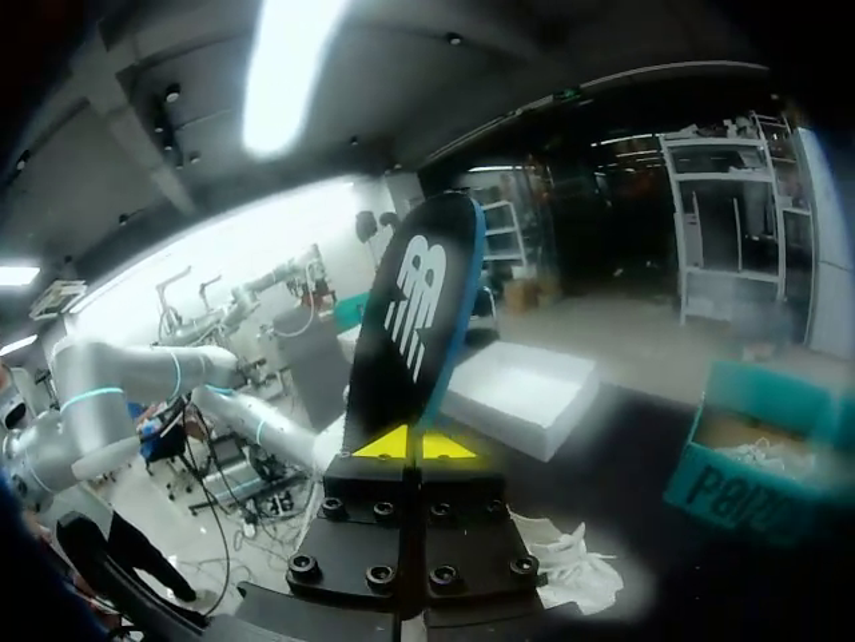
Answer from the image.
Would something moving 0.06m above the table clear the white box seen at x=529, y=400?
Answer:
No.
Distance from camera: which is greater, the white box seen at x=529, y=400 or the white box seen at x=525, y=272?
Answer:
Farther: the white box seen at x=525, y=272
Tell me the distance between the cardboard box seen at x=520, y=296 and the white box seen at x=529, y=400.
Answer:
2.877m
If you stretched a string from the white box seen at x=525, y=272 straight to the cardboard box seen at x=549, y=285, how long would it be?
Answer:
I get 0.400m.
